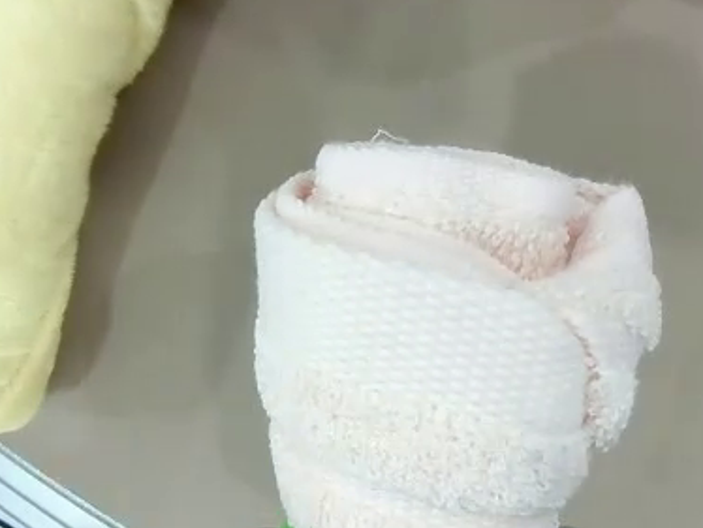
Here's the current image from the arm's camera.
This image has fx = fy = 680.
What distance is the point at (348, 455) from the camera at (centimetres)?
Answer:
9.7
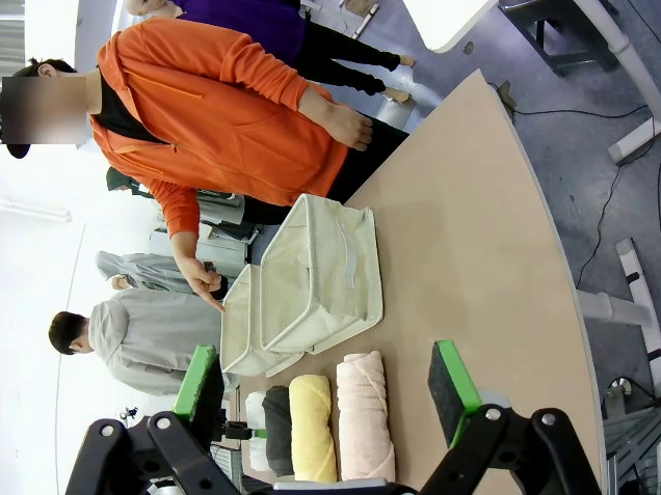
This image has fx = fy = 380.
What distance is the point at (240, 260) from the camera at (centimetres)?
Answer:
435.5
